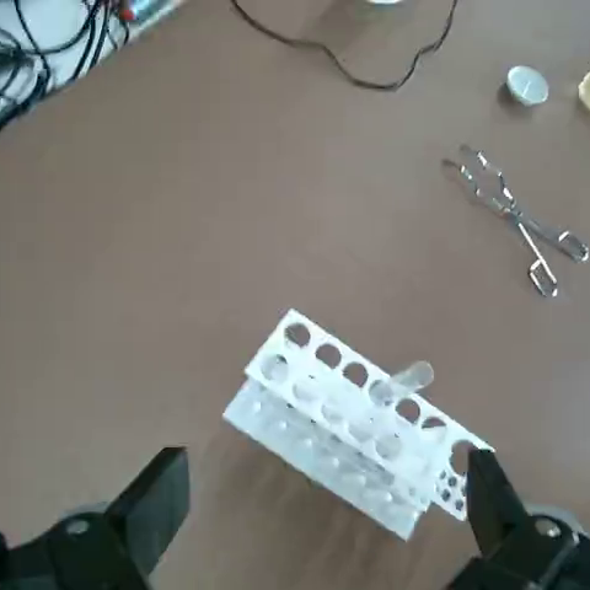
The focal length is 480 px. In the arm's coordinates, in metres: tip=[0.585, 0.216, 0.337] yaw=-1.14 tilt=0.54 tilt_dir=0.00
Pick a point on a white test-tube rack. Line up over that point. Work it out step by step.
White test-tube rack: pixel (350, 424)
Spot straight below the gripper: (269, 471)
Offset right in the picture ≈ 0.059 m
Offset up in the picture ≈ 0.037 m
Picture right, in the arm's axes = (cos(yaw), sin(yaw)) = (cos(-1.14), sin(-1.14)) = (0.418, -0.909)
Picture up, in the arm's axes = (-sin(yaw), cos(yaw)) = (0.909, 0.418)
Move = offset right × picture right + offset up × picture up = 0.059 × (0.418, -0.909) + 0.037 × (0.909, 0.418) = (0.058, -0.038) m
New position = tip + move = (0.585, 0.216) + (0.058, -0.038) = (0.643, 0.178) m
Distance to move = √(0.058² + (-0.038)²) = 0.069 m
Already lined up (within 0.02 m)? 0.069 ≥ 0.02, so no
